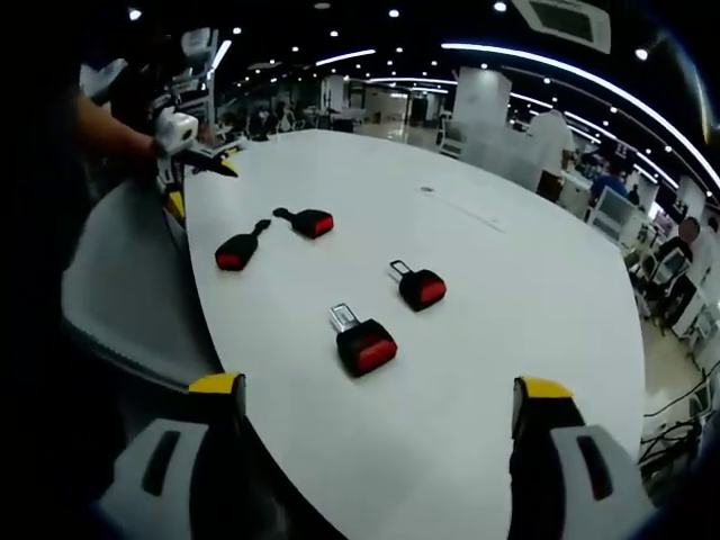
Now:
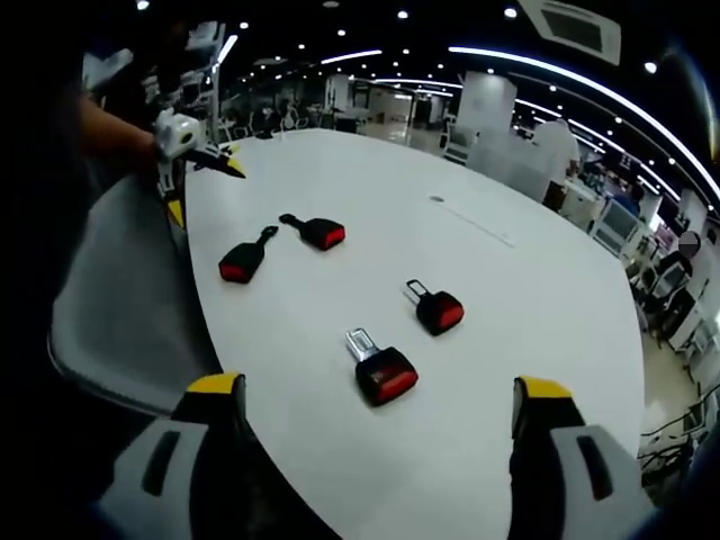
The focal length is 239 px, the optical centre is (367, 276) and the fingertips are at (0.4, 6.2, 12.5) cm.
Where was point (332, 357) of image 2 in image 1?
[318, 335]
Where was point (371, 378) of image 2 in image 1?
[351, 348]
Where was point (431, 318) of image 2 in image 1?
[413, 294]
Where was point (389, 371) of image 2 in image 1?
[368, 341]
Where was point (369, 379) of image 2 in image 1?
[349, 349]
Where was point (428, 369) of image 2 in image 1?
[408, 342]
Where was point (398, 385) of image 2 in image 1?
[377, 353]
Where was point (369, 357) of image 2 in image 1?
[350, 328]
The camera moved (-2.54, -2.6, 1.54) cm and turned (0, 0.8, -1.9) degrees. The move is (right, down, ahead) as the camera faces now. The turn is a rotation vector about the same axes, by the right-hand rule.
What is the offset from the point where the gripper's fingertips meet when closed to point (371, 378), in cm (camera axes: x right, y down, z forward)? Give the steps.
In image 1: (351, 348)
Lens distortion: too large to triangulate
Depth by eye: about 20.9 cm
Right of the camera: about 0.4 cm
Down from the camera: about 9.6 cm
Offset = (right, down, depth) - fingertips = (0.4, 9.6, 20.9) - (0.4, 6.2, 12.5) = (0.0, 3.4, 8.4) cm
Between the fingers? no
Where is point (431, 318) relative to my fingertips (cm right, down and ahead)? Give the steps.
In image 1: (413, 294)
Lens distortion: too large to triangulate
Depth by eye: about 27.7 cm
Right of the camera: about 7.7 cm
Down from the camera: about 5.1 cm
Offset = (right, down, depth) - fingertips = (7.7, 5.1, 27.7) - (0.4, 6.2, 12.5) = (7.3, -1.1, 15.2) cm
Between the fingers? no
